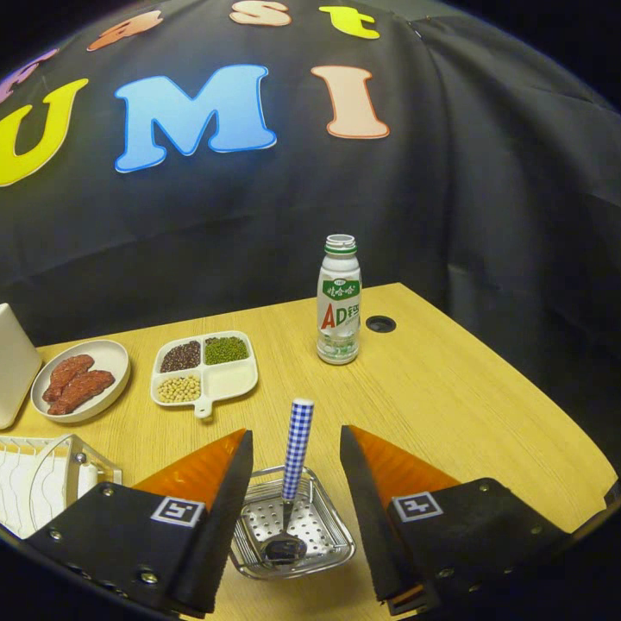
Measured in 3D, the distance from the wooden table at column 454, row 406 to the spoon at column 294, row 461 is 24.4 cm.
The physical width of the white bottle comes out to 5.2 cm.
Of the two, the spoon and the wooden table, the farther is the wooden table.
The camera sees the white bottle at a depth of 32.0 cm.
